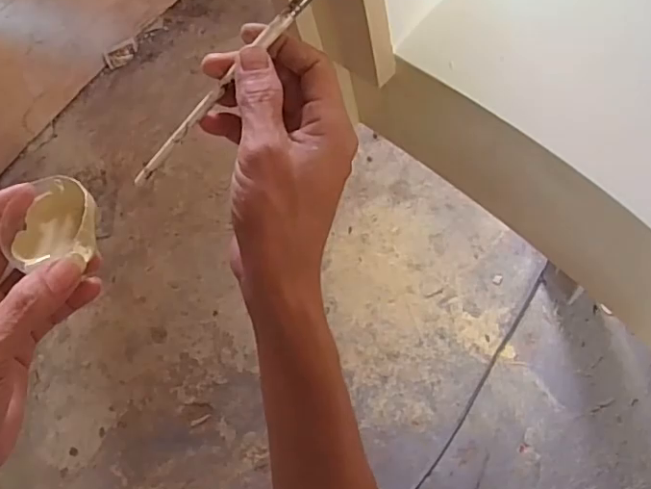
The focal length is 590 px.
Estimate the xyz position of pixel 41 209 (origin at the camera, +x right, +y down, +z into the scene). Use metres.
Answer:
(-0.157, -0.021, 0.303)

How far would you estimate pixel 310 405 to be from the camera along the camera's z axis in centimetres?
31.1

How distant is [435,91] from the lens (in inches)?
15.33

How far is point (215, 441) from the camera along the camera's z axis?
0.685m

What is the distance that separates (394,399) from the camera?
0.676 meters

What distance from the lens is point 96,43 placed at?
100.2 cm

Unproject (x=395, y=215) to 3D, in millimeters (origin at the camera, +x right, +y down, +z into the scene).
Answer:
(94, -38, 786)

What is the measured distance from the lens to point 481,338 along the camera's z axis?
0.692 meters

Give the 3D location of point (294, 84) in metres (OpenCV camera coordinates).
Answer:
(-0.014, -0.089, 0.322)

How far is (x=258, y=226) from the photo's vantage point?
28.9 cm

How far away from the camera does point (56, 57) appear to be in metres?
0.965

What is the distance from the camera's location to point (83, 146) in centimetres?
95.4
